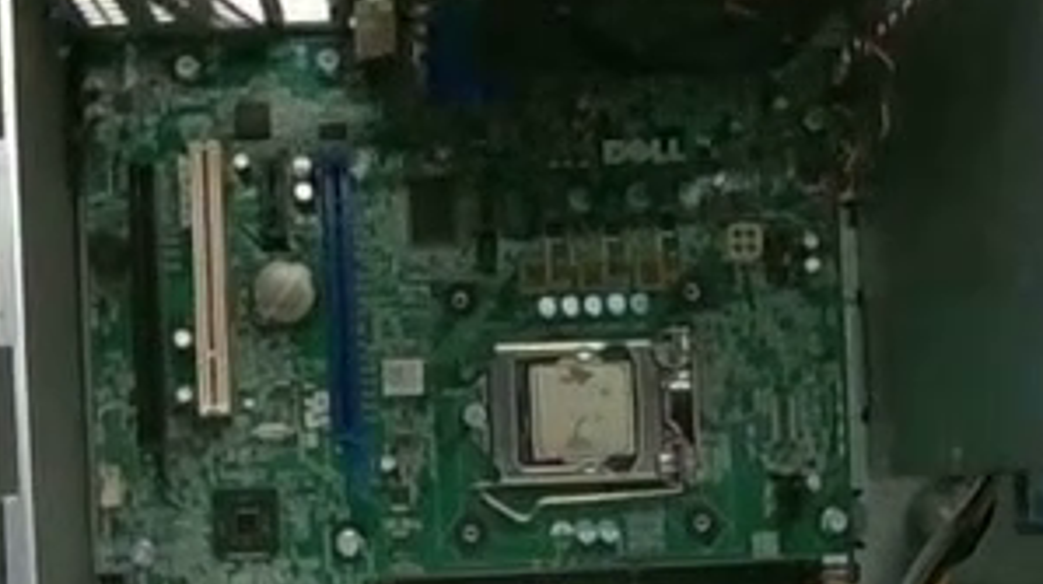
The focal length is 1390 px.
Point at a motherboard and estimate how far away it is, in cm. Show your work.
Pixel: (470, 389)
Edge pixels: (91, 422), (847, 397)
Size in the image = √((847 − 91)² + (422 − 397)²) = 756 px
Actual size ≈ 24.5 cm
Depth = focal length × actual size ÷ size in the image = 1390 × 24.5 ÷ 756 = 45.0 cm
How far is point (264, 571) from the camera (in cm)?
44.7
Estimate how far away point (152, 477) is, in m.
0.45
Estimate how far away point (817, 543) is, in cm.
45.1
